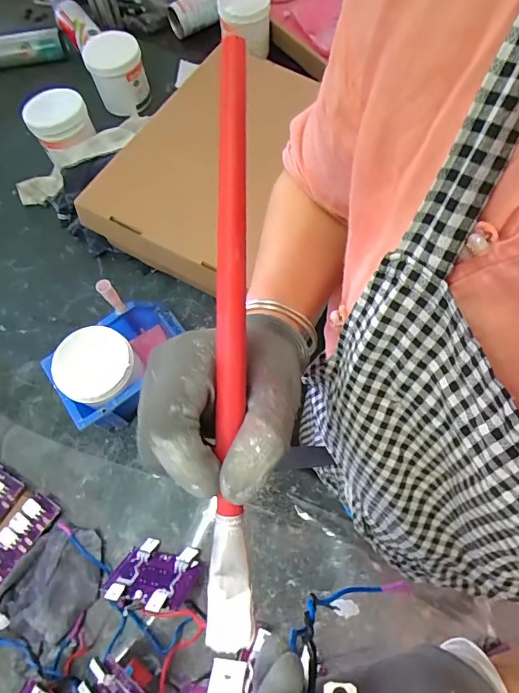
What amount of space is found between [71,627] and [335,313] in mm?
487

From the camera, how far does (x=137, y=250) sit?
0.63 metres

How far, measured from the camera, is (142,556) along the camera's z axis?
0.52m

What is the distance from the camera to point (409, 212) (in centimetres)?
20.6

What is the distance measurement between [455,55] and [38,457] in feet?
2.06

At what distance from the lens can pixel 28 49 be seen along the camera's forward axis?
851 millimetres

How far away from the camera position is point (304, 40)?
85.1 centimetres

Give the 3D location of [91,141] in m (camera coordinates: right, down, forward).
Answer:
(-0.277, -0.338, 0.712)

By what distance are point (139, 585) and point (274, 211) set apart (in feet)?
1.40

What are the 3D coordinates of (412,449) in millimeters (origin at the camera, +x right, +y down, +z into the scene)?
(92, 62, 260)

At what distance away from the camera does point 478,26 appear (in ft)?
0.53

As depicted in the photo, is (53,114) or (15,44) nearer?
(53,114)

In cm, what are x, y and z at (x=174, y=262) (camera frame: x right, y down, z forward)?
(-11.8, -11.6, 60.2)

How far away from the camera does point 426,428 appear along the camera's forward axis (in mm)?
237

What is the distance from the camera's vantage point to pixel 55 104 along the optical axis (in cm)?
69.7

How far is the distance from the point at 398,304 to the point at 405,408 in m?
0.07

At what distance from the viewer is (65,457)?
0.59m

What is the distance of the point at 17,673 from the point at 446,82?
662mm

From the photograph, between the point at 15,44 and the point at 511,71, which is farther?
the point at 15,44

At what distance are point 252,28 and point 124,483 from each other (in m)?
0.81

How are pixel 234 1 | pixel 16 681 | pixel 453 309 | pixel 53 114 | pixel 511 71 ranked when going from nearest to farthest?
1. pixel 511 71
2. pixel 453 309
3. pixel 16 681
4. pixel 53 114
5. pixel 234 1

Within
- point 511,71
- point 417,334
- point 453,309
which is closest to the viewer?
point 511,71

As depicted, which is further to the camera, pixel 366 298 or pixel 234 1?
pixel 234 1
